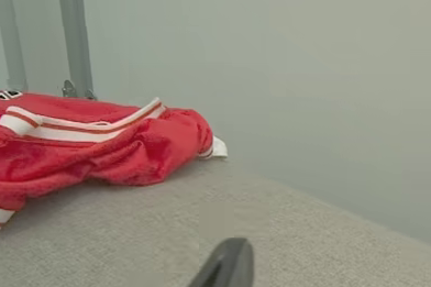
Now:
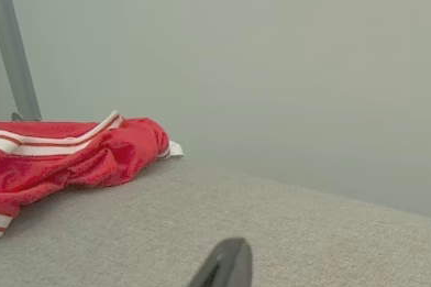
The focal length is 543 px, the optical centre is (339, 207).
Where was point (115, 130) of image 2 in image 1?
[154, 120]
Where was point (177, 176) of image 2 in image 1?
[215, 183]
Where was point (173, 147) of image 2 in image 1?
[217, 147]
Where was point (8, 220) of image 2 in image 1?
[7, 214]
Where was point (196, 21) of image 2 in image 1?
[263, 9]
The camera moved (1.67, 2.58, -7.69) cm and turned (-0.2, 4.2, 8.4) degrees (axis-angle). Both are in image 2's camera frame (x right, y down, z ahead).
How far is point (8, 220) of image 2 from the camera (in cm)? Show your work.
Same point in image 1: (7, 214)
Lens distortion: too large to triangulate
Estimated depth ~ 39.1 cm
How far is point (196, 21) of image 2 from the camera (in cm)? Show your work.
Same point in image 1: (263, 9)
Lens distortion: small
With the camera's turn undone = (263, 9) rotated by (0.2, -4.2, -8.4) degrees = (193, 20)
Parallax in x = 193 - 196 = -3 px, too small to triangulate
Estimated depth ~ 78.9 cm
